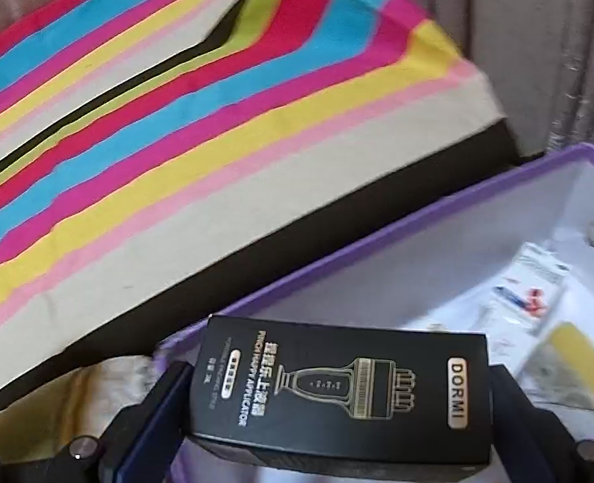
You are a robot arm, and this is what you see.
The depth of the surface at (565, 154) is 8.6 inches.
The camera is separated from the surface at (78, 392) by 6.9 inches.
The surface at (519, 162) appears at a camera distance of 10.1 inches.
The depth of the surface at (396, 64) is 13.6 inches.
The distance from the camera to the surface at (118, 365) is 7.8 inches.
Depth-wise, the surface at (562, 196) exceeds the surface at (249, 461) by 5.7 inches.
